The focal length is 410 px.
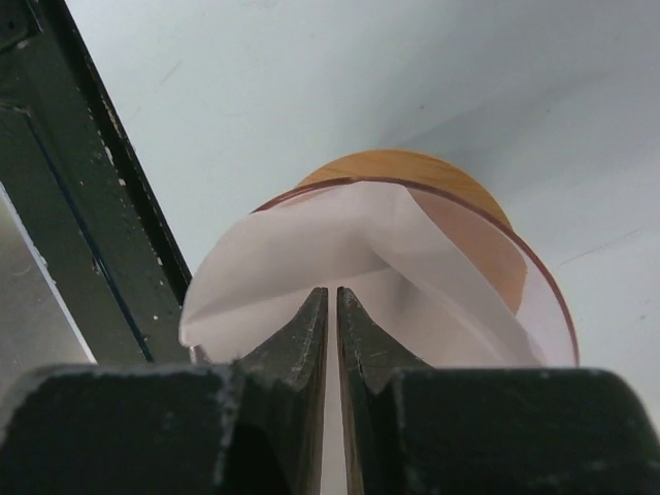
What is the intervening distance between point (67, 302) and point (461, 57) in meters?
0.418

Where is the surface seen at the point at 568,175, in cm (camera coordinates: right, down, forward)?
(17.1, -5.4, 29.3)

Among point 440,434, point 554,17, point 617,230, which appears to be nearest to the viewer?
point 440,434

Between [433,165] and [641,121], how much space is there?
0.206 metres

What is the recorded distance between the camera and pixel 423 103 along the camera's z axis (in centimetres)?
29.6

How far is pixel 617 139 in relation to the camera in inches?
11.05

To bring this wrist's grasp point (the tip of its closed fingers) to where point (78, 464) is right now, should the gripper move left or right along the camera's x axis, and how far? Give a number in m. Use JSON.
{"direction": "left", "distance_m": 0.018}

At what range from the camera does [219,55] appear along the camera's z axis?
1.020 feet

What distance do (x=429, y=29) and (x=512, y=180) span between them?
12.4 centimetres

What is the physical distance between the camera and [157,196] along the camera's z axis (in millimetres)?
354

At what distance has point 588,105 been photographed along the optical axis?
27.8 cm

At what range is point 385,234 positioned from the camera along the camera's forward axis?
12.1 centimetres

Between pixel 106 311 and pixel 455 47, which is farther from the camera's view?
pixel 106 311

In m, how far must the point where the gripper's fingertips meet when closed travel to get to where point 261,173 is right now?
0.207

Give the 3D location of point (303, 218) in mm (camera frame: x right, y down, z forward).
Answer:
(-9, -9, 117)

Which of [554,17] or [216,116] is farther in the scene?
[216,116]

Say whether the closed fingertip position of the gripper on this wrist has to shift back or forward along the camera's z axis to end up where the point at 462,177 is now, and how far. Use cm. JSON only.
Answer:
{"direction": "forward", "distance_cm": 2.1}

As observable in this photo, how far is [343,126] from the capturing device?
310 millimetres

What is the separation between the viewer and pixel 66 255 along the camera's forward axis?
1.252 feet

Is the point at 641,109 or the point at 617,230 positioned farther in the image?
the point at 617,230

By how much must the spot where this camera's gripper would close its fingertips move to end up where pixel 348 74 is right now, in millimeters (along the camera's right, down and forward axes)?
(11, -147, 149)

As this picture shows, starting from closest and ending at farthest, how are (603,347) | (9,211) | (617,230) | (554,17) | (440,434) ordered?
1. (440,434)
2. (554,17)
3. (617,230)
4. (603,347)
5. (9,211)

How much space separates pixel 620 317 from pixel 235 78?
35.5cm

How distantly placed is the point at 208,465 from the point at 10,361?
0.538 meters

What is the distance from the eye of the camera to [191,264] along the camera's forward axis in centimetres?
36.7

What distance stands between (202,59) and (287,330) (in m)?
0.287

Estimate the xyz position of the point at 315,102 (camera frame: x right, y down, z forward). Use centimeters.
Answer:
(-1.5, -11.3, 30.8)
